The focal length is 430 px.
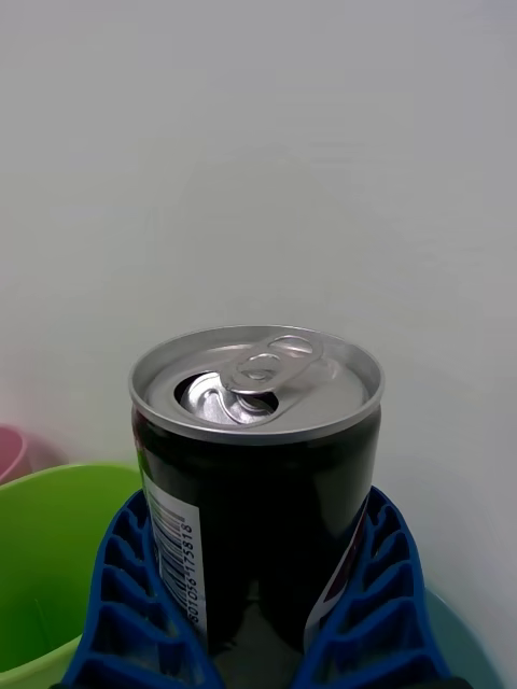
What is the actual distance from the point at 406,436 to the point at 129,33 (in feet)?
0.88

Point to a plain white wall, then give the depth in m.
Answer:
(260, 162), 0.218 m

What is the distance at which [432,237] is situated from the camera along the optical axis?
0.19m

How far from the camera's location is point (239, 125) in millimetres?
217

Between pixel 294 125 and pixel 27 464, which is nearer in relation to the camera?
pixel 294 125

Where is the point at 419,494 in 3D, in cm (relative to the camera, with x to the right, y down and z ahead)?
(9.1, 8.1, 23.1)

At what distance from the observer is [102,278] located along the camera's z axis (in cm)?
30.0

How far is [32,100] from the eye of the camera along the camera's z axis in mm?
280

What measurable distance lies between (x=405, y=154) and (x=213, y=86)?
0.11 metres

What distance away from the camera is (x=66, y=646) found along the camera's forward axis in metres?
0.19

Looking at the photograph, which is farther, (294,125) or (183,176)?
(183,176)

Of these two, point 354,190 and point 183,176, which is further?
point 183,176

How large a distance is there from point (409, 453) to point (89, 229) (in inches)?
9.82

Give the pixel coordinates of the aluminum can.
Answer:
[256, 473]

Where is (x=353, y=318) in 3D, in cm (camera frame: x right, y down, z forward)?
(5.1, -1.5, 21.9)

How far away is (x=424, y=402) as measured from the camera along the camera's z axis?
21.4 centimetres

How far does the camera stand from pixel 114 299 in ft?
0.99

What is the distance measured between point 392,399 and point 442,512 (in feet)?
0.23

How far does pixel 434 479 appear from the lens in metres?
0.22
